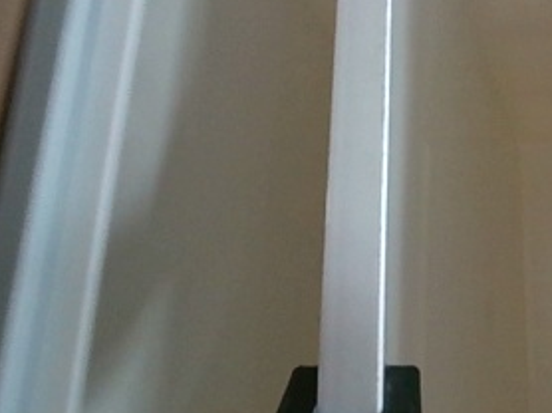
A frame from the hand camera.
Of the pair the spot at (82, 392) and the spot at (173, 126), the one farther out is the spot at (173, 126).
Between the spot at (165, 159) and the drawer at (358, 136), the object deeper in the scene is the spot at (165, 159).
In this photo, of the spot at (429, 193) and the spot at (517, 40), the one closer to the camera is the spot at (429, 193).
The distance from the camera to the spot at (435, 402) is 200 mm.
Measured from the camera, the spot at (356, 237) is 154 mm away.
